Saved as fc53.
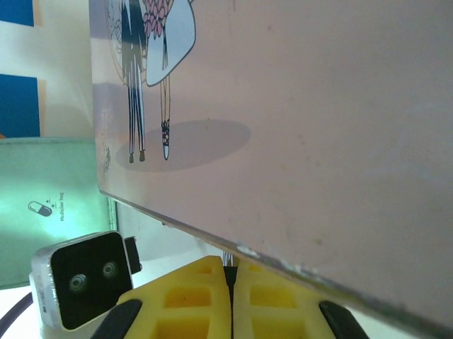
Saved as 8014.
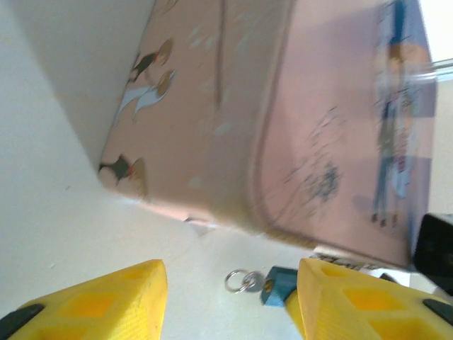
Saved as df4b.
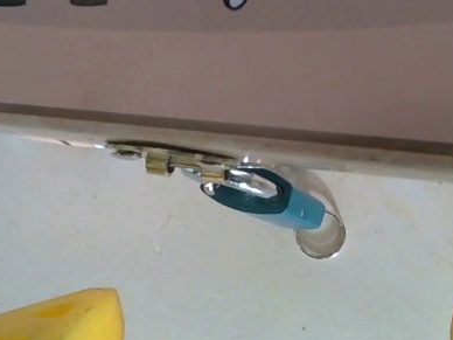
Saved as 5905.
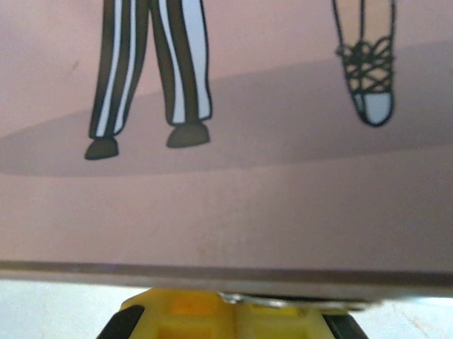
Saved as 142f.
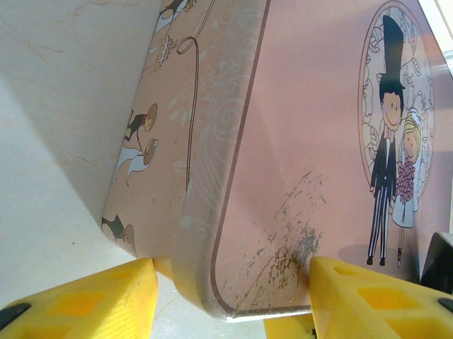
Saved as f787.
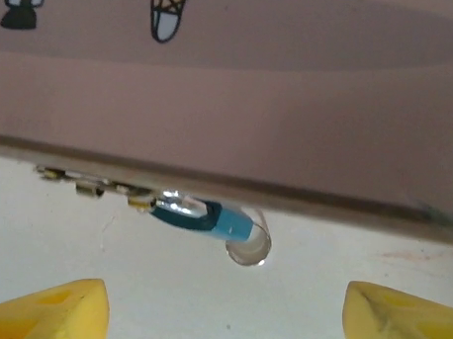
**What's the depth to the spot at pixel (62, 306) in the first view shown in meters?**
0.13 meters.

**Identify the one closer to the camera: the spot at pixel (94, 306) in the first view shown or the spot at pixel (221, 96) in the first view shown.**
Looks like the spot at pixel (221, 96) in the first view shown.

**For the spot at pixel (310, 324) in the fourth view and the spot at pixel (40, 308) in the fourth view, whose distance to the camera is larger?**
The more distant is the spot at pixel (40, 308) in the fourth view.

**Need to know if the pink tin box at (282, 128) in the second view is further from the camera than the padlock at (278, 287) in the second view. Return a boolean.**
False

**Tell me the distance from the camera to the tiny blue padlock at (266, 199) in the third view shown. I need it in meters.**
It's about 0.10 meters away.

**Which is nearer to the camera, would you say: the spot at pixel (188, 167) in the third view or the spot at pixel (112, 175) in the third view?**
That would be the spot at pixel (188, 167) in the third view.

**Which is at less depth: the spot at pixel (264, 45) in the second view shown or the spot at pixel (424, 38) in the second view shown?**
The spot at pixel (264, 45) in the second view shown is the nearer one.

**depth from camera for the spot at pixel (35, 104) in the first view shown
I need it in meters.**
Depth: 0.58 meters.

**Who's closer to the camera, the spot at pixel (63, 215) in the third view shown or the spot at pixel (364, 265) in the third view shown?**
The spot at pixel (364, 265) in the third view shown is nearer the lens.

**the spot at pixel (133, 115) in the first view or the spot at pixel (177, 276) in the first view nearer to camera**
The spot at pixel (177, 276) in the first view, by the look of it.

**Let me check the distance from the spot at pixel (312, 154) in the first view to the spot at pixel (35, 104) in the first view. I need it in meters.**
Approximately 0.69 meters.

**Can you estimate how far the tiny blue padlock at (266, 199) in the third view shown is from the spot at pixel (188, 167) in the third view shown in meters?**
That's roughly 0.03 meters.

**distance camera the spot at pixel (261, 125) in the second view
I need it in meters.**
I'd say 0.07 meters.

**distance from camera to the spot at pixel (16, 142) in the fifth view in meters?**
Roughly 0.11 meters.

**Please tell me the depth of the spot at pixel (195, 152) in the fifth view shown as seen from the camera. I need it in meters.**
Roughly 0.09 meters from the viewpoint.

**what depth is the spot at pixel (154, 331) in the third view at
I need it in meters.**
The spot at pixel (154, 331) in the third view sits about 0.16 meters away.

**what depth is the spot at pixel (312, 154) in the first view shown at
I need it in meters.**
The camera is 0.05 meters from the spot at pixel (312, 154) in the first view shown.

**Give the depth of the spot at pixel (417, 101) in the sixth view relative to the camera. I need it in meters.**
Its depth is about 0.04 meters.

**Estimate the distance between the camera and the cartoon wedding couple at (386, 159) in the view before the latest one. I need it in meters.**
About 0.14 meters.

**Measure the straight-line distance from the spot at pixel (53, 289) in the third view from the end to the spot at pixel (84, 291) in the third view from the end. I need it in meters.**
It comes to 0.02 meters.

